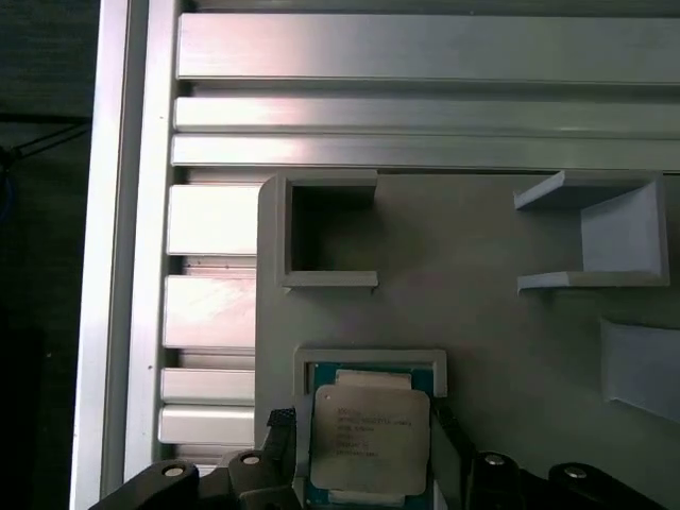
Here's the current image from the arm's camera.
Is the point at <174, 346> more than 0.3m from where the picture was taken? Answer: No
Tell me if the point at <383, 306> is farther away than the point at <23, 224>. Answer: No
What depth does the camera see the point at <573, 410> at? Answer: 0.168m
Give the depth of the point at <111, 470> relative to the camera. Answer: 0.177m
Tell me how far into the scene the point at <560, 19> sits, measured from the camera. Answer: 0.187m
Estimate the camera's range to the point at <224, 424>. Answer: 0.177m
